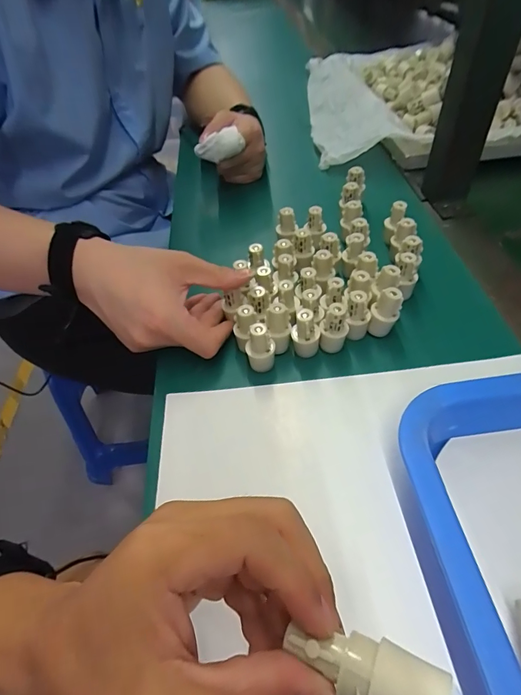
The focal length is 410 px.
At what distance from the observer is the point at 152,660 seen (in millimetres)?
137

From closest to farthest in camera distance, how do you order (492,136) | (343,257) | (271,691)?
(271,691) → (343,257) → (492,136)

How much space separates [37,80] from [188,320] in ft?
1.29

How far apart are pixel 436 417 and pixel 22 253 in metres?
0.34

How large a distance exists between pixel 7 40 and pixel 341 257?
423 mm

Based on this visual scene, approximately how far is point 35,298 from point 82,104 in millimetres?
263

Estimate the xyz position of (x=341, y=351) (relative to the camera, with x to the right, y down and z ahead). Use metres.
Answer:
(0.070, 0.003, 0.354)

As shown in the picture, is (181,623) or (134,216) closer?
(181,623)

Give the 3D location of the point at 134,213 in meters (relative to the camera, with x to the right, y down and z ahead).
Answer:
(-0.199, -0.212, 0.648)

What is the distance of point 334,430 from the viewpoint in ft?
0.98

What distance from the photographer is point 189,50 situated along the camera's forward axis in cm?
66.1

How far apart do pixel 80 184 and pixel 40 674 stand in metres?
0.56

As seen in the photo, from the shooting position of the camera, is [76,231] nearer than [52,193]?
Yes

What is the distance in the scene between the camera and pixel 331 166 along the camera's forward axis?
0.56 meters

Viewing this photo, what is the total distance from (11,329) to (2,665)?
580 millimetres

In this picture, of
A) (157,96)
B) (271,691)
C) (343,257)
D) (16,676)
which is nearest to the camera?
(271,691)

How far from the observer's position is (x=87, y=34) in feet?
1.64

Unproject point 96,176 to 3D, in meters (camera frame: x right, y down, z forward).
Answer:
(-0.229, -0.238, 0.571)

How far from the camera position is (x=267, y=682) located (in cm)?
13.6

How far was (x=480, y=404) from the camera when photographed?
0.879 feet

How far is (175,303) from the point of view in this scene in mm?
317

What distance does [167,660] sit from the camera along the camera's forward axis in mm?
138

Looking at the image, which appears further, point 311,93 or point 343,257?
point 311,93
